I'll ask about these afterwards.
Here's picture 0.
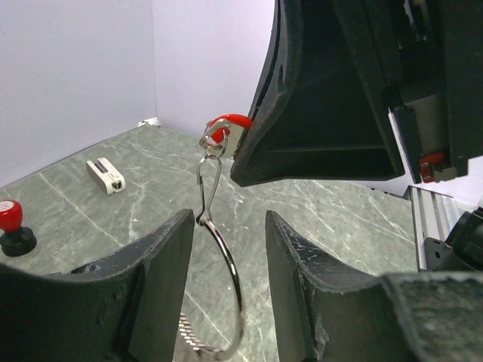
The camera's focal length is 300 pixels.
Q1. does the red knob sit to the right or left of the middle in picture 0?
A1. left

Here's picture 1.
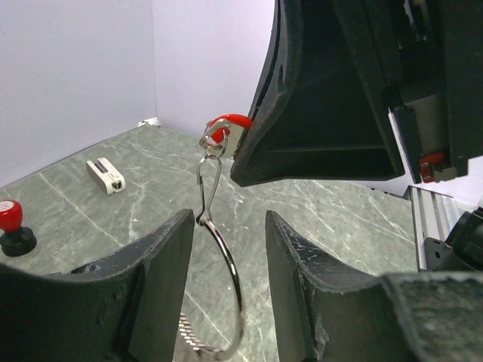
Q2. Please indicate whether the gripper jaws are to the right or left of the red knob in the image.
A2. right

